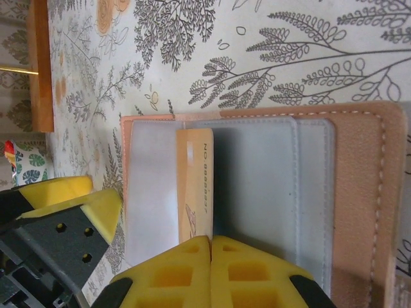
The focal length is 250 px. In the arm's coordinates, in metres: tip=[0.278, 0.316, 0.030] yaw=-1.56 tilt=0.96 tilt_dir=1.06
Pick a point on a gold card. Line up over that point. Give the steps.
Gold card: at (195, 186)
Going straight down, the gripper lands at: (242, 238)
Gap right in the picture ≈ -0.006 m
Gap up in the picture ≈ 0.023 m
Picture right, in the arm's axes = (cos(yaw), sin(yaw)) = (cos(-1.56), sin(-1.56)) = (0.011, -1.000)
Picture up, in the arm's axes = (-sin(yaw), cos(yaw)) = (1.000, 0.011)
Move = gap right · picture right + gap up · picture up = -0.006 · (0.011, -1.000) + 0.023 · (1.000, 0.011) = (0.023, 0.006) m
Target = tip + move = (0.278, 0.316) + (0.023, 0.006) = (0.301, 0.322) m
Distance to move = √(0.023² + 0.006²) = 0.024 m
Lined up before moving (within 0.02 m)? 0.024 ≥ 0.02, so no
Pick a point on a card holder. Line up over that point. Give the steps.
Card holder: at (359, 211)
Going straight down, the gripper lands at: (242, 238)
Gap right in the picture ≈ 0.046 m
Gap up in the picture ≈ 0.021 m
Picture right, in the arm's axes = (cos(yaw), sin(yaw)) = (cos(-1.56), sin(-1.56)) = (0.011, -1.000)
Picture up, in the arm's axes = (-sin(yaw), cos(yaw)) = (1.000, 0.011)
Move = gap right · picture right + gap up · picture up = 0.046 · (0.011, -1.000) + 0.021 · (1.000, 0.011) = (0.022, -0.046) m
Target = tip + move = (0.278, 0.316) + (0.022, -0.046) = (0.300, 0.270) m
Distance to move = √(0.022² + (-0.046)²) = 0.051 m
Lined up before moving (within 0.02 m)? 0.051 ≥ 0.02, so no
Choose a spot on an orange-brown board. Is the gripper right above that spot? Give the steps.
Orange-brown board: at (40, 64)
Going straight down, the gripper lands at: (242, 238)
Gap right in the picture ≈ -0.409 m
Gap up in the picture ≈ 0.178 m
Picture right, in the arm's axes = (cos(yaw), sin(yaw)) = (cos(-1.56), sin(-1.56)) = (0.011, -1.000)
Picture up, in the arm's axes = (-sin(yaw), cos(yaw)) = (1.000, 0.011)
Move = gap right · picture right + gap up · picture up = -0.409 · (0.011, -1.000) + 0.178 · (1.000, 0.011) = (0.174, 0.411) m
Target = tip + move = (0.278, 0.316) + (0.174, 0.411) = (0.452, 0.727) m
Distance to move = √(0.174² + 0.411²) = 0.446 m
Lined up (within 0.02 m)? 0.446 ≥ 0.02, so no
